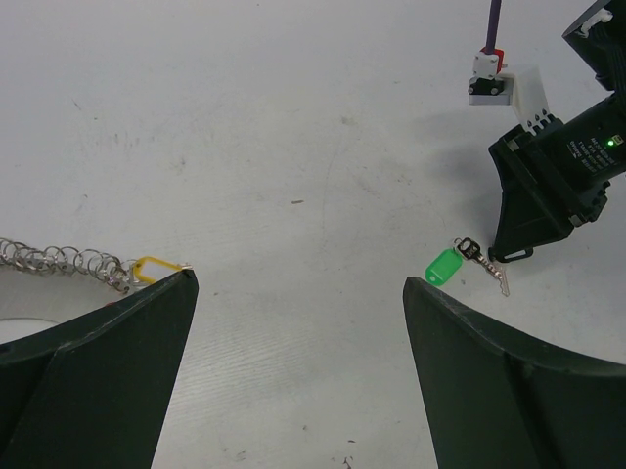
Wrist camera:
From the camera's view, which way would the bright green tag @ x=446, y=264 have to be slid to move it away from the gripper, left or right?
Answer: right
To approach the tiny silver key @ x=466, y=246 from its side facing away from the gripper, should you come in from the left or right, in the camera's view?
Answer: right
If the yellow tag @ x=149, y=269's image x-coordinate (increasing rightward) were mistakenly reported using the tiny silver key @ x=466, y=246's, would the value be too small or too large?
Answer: too large
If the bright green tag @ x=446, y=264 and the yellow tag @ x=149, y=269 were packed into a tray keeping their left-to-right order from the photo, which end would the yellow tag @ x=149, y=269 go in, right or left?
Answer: left
